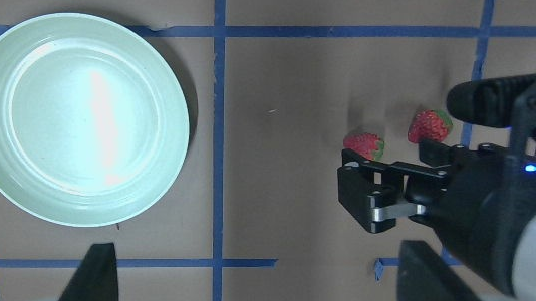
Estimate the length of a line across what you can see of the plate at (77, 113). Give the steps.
Actual span ≈ 19.6 cm
Edges: (77, 14), (77, 225)
Apparent span = 225 − 14 = 211 px
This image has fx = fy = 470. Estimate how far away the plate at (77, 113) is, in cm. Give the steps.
Distance from the camera = focal length × actual span ÷ apparent span = 470 × 19.6 ÷ 211 = 43.7 cm
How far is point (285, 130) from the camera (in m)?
0.449
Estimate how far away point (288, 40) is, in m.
0.423
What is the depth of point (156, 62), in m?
0.411
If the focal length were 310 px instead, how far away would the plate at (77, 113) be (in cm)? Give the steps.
Distance from the camera = focal length × actual span ÷ apparent span = 310 × 19.6 ÷ 211 = 28.8 cm
